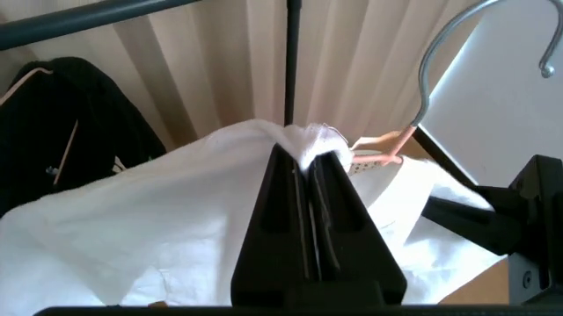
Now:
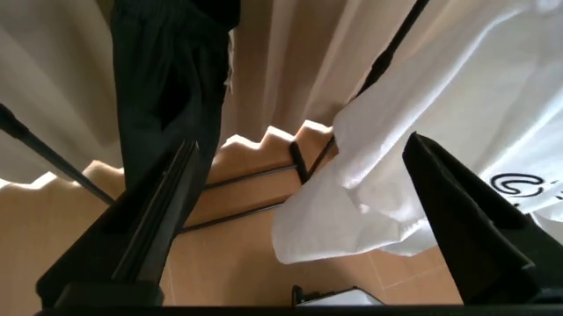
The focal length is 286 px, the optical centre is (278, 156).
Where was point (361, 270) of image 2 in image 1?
out of view
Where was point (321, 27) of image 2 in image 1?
[242, 111]
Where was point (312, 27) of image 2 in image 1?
[234, 112]
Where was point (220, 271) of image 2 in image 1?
out of view
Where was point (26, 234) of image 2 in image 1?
out of view
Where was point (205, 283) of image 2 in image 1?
out of view
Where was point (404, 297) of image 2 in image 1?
out of view
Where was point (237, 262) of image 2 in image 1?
out of view
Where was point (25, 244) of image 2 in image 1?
out of view
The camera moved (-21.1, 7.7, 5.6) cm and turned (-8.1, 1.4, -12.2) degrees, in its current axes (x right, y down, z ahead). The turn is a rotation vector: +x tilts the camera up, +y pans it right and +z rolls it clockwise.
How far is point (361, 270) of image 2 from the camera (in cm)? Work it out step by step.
Same point in image 1: out of view, so can't triangulate
Depth ≈ 122.5 cm
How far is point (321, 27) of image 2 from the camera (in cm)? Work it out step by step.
Same point in image 1: (242, 111)
Lens distortion: small
Corrected for the turn = (242, 111) rotated by (8.1, -1.4, 12.2) degrees = (249, 61)
Parallax in x = 249 - 321 = -72 px
Pixels from centre = 249 - 278 = -29 px
Depth = (focal length * move right - pixels from centre * move ahead) / parallax = (286 * (-21.1) - (-29) * 5.6) / (-72) = (-6034.6 - (-162.4)) / (-72) = -5872.2 / (-72) = 81.6 cm
